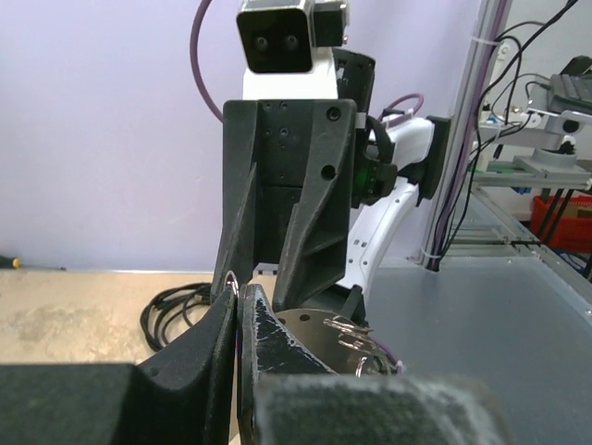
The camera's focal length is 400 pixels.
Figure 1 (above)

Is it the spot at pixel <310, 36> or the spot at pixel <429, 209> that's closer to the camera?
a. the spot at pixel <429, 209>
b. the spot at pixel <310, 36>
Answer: b.
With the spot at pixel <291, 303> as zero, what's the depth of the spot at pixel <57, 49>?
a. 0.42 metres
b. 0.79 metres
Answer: a.
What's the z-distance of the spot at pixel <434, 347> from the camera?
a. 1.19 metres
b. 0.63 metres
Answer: b.
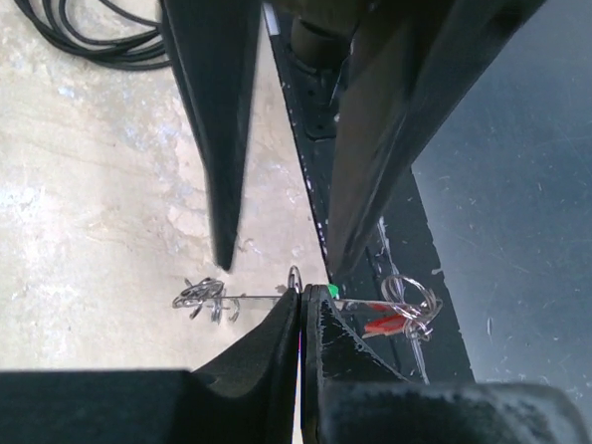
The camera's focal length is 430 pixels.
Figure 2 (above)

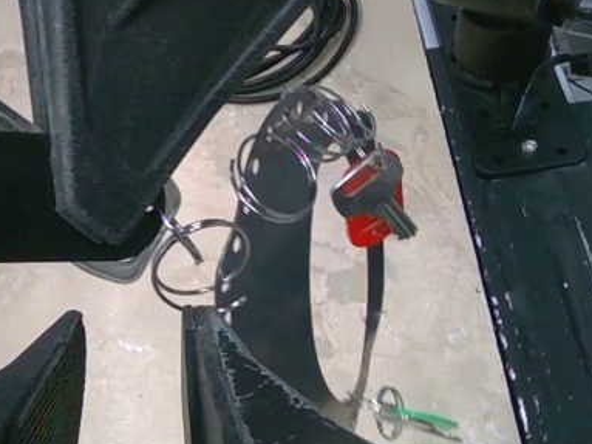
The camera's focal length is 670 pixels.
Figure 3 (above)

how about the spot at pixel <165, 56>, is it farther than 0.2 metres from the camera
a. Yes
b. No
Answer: b.
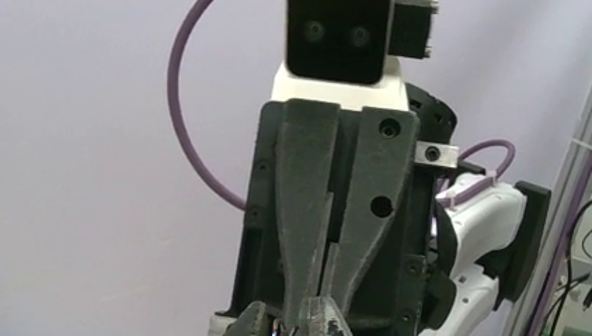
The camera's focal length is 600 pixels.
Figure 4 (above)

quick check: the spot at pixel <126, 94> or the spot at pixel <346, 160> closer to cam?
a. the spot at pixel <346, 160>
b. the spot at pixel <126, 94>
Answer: a.
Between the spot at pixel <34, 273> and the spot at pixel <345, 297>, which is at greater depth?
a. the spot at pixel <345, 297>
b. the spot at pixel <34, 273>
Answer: b.
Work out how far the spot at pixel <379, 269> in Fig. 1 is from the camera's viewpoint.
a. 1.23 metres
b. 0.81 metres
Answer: b.
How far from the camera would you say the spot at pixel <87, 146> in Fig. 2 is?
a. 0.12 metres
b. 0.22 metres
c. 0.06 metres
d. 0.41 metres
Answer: d.
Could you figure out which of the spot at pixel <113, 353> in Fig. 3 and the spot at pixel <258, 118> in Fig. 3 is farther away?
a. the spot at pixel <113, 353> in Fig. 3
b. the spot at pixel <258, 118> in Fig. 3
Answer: b.
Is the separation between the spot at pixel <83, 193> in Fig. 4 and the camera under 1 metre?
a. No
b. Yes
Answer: b.
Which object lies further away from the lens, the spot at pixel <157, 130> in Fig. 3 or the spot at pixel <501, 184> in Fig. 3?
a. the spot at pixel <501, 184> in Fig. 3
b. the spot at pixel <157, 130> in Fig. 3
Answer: a.
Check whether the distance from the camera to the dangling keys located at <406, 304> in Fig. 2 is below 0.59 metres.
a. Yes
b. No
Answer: a.
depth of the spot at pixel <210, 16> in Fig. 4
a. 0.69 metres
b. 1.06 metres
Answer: a.
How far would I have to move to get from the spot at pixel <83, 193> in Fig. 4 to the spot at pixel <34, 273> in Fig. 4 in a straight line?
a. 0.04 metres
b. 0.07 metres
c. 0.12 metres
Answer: c.
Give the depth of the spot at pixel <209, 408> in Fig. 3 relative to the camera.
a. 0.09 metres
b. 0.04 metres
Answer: a.
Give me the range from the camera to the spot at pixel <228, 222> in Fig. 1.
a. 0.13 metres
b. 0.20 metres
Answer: b.
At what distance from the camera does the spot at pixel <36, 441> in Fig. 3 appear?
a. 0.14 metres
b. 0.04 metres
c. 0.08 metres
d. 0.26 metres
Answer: c.
